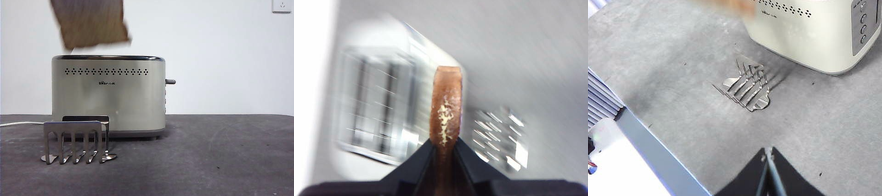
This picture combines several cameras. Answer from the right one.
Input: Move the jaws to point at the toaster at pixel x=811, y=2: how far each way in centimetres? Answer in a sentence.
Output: Relative to where the gripper currently aims, the toaster at pixel x=811, y=2 lies 5.5 cm to the right and 6.7 cm up.
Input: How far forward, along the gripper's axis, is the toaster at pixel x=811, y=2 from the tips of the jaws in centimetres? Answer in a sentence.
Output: Depth-wise, along the approach, the toaster at pixel x=811, y=2 lies in front of the fingers by 26.4 cm.
